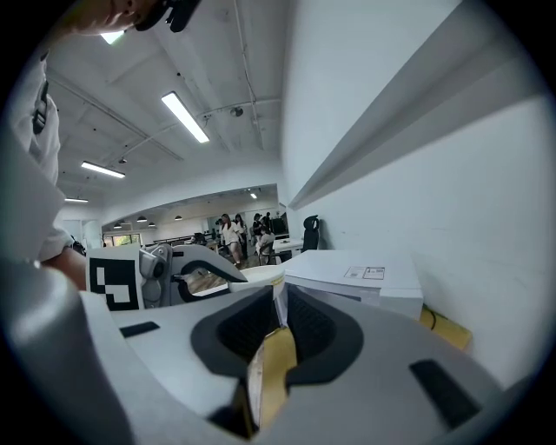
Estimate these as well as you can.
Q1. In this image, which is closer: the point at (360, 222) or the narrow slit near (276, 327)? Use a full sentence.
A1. In this photo, of the point at (360, 222) and the narrow slit near (276, 327), the one closer to the camera is the narrow slit near (276, 327).

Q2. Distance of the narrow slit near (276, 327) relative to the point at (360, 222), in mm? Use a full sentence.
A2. The Euclidean distance from the point at (360, 222) to the narrow slit near (276, 327) measures 751 millimeters.

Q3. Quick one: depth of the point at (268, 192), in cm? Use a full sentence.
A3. The z-distance from the camera to the point at (268, 192) is 481.6 centimeters.

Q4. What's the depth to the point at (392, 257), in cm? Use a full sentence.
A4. The estimated depth of the point at (392, 257) from the camera is 31.0 centimeters.

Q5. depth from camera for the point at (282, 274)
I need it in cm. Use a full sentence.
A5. The estimated depth of the point at (282, 274) from the camera is 18.6 centimeters.

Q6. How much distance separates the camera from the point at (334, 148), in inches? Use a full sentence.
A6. In camera coordinates, the point at (334, 148) has a depth of 24.6 inches.

